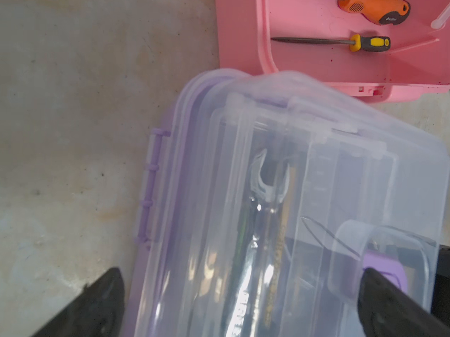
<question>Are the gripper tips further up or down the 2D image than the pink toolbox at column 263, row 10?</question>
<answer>down</answer>
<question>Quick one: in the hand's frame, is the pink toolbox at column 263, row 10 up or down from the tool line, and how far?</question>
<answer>88 mm up</answer>
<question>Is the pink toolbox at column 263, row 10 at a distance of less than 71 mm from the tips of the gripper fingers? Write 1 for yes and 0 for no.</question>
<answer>0</answer>
